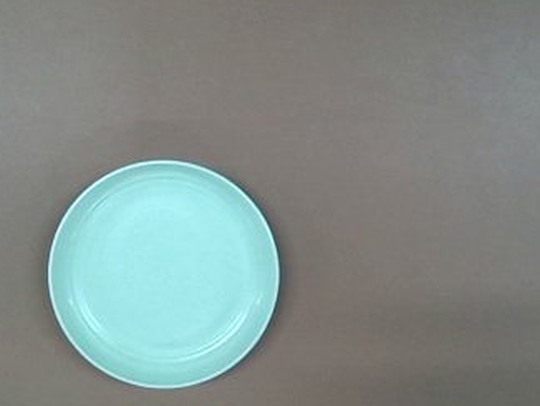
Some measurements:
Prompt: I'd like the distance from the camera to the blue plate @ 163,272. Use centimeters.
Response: about 57 cm

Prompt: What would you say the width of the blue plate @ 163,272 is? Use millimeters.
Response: about 199 mm

